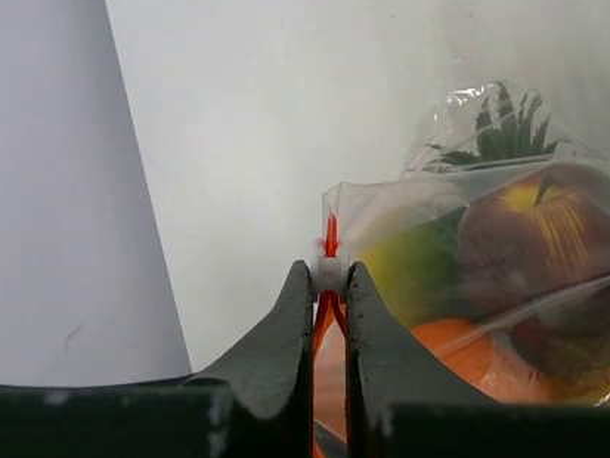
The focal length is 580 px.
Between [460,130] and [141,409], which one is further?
[460,130]

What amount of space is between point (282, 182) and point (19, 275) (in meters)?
0.369

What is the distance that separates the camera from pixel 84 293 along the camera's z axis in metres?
0.758

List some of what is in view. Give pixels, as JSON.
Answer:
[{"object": "small white slider", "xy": [328, 269]}]

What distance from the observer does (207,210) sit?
67.6 centimetres

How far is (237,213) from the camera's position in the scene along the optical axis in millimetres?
633

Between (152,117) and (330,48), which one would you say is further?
(152,117)

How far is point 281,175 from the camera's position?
1.883ft

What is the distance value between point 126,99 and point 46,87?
4.18 inches

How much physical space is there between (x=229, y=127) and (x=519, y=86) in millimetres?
334

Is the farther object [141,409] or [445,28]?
[445,28]

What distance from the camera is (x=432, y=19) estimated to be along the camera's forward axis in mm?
436

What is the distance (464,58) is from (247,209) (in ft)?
0.940

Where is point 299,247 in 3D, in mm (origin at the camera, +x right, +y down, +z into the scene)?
(-5, 18, 563)

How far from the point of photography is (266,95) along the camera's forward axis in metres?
0.583

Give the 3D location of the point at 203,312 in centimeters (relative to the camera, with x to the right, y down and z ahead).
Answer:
(-12.2, 10.1, 70.1)

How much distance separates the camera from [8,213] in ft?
2.386

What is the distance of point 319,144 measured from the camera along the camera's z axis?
0.532 meters
